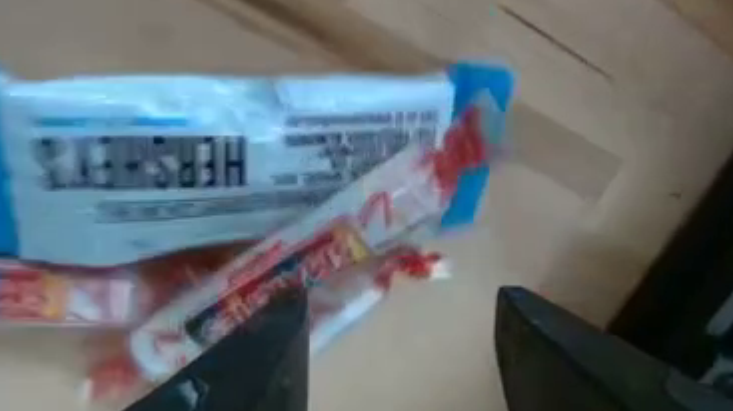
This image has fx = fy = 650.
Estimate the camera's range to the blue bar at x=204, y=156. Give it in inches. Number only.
4.1
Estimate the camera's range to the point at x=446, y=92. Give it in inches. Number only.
4.6
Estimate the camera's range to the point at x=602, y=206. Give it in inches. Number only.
5.6
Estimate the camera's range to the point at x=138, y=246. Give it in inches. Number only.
4.3
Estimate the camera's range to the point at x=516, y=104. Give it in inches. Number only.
5.0
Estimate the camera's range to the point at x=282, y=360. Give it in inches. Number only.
3.1
